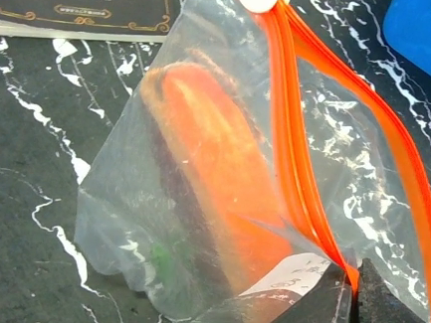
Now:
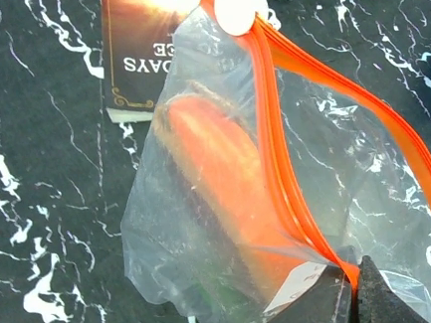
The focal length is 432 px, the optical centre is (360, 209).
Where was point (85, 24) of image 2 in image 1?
out of view
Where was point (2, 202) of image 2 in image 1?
out of view
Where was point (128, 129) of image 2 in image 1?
[1, 44]
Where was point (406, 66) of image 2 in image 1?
[332, 13]
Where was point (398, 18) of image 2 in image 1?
out of view
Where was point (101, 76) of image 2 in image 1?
out of view
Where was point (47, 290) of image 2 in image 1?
out of view
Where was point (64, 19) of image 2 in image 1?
out of view
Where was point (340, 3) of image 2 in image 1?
out of view
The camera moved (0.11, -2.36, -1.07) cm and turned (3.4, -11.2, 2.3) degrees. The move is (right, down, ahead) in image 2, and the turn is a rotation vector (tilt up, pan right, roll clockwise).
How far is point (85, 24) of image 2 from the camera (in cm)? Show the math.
Match in image 1: out of view, so can't triangulate
Estimated depth ≈ 41.9 cm
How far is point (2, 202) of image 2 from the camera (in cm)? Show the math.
Match in image 1: out of view, so can't triangulate
Estimated depth ≈ 36.1 cm
